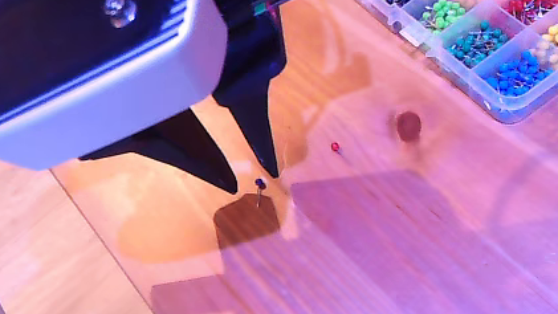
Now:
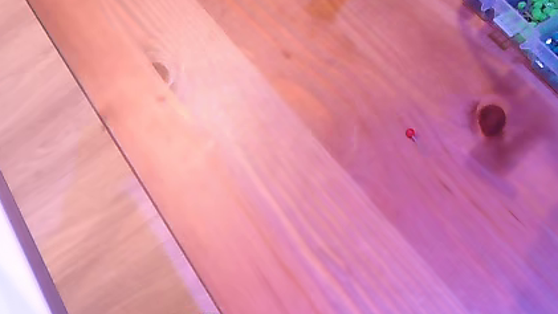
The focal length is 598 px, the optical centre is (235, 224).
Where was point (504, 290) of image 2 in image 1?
[433, 286]
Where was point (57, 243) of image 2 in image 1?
[38, 288]
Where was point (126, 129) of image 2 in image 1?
[70, 169]
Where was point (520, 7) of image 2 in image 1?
[424, 17]
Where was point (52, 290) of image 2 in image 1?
out of view
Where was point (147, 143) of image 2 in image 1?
[91, 181]
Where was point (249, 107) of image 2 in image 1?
hidden
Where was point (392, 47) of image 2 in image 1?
[313, 66]
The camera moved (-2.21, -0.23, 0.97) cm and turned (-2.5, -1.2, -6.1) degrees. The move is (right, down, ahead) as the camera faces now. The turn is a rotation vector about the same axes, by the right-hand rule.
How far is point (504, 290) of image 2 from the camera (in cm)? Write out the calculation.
In image 1: (433, 286)
Lens distortion: small
Corrected for the turn = (433, 286) rotated by (2.5, 1.2, 6.1) degrees = (440, 281)
Parallax in x = 440 - 504 = -64 px
Pixels from centre = 440 - 235 = 205 px
Depth = (focal length * move right - pixels from centre * move ahead) / parallax = (598 * (-2.21) - 205 * 0.97) / (-64) = (-1321.58 - 198.85) / (-64) = -1520.43 / (-64) = 23.8 cm
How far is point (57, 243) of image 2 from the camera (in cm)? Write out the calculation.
In image 1: (38, 288)
Lens distortion: small
Corrected for the turn = (38, 288) rotated by (2.5, 1.2, 6.1) degrees = (48, 241)
Parallax in x = 48 - 57 = -9 px, too small to triangulate
Estimated depth ~ 136.6 cm
